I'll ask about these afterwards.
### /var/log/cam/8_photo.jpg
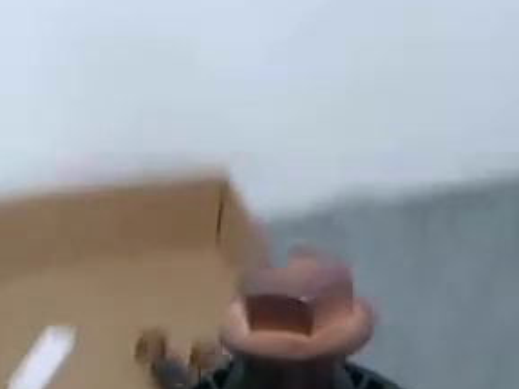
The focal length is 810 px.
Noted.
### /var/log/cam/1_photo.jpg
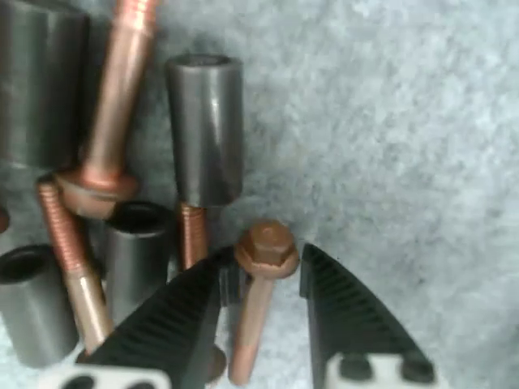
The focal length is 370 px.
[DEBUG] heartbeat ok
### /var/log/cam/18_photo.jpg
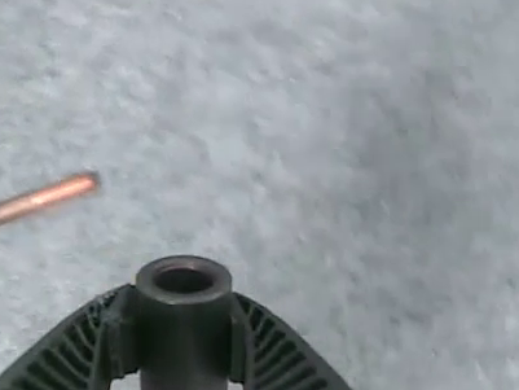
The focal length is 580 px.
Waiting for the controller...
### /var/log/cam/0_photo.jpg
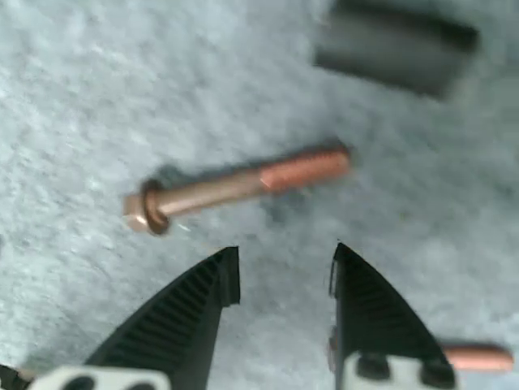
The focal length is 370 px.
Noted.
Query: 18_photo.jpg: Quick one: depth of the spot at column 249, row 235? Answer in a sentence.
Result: Seen from the camera, the spot at column 249, row 235 lies at a depth of 29.1 cm.
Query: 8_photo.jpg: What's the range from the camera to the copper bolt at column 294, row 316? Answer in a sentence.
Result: The copper bolt at column 294, row 316 appears at a camera distance of 11.7 cm.
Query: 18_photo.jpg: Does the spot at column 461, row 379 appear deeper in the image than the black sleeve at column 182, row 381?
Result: Yes
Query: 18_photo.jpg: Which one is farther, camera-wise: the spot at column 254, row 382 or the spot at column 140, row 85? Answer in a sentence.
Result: Of the spot at column 254, row 382 and the spot at column 140, row 85, the one with the larger depth is the spot at column 140, row 85.
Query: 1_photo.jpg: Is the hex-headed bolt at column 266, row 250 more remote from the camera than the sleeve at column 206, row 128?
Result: Yes
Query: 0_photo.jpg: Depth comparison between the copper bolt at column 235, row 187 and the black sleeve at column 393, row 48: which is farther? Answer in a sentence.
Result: Comparing the copper bolt at column 235, row 187 with the black sleeve at column 393, row 48, the object at greater depth is the copper bolt.
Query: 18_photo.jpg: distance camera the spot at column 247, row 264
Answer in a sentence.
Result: From the lens, the spot at column 247, row 264 is about 29.0 cm away.
